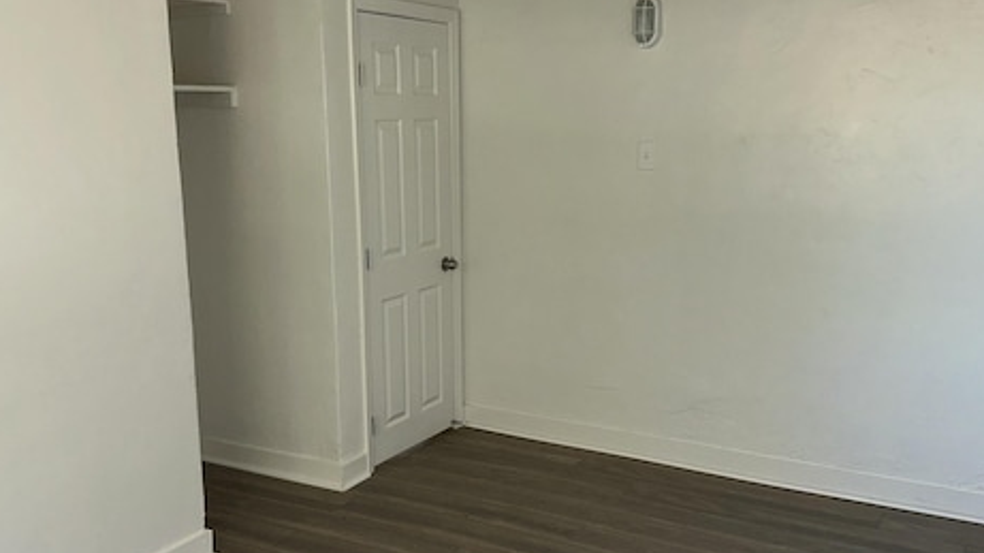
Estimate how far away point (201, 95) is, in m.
3.928
